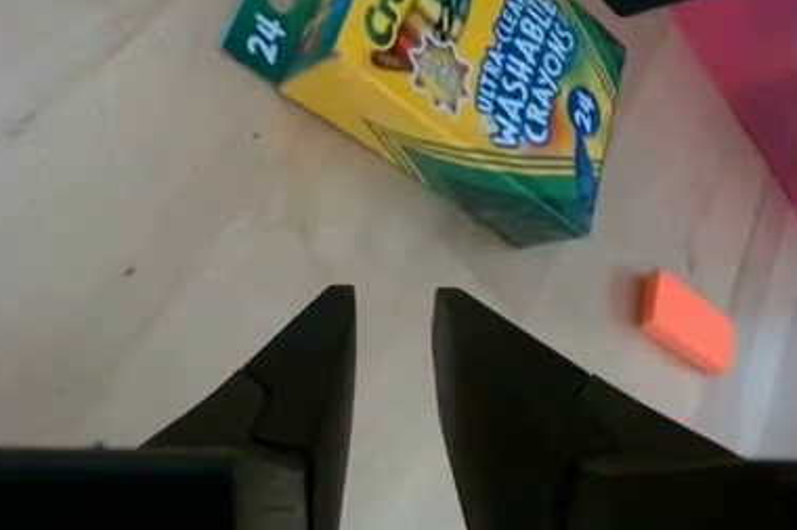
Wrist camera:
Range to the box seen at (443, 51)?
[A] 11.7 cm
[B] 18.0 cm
B
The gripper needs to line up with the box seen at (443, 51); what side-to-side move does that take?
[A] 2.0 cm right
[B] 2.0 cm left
A
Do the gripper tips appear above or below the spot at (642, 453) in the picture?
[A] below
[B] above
B
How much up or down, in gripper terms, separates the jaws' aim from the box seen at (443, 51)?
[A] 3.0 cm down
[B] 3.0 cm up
B
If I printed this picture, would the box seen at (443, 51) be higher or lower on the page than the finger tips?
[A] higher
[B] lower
A
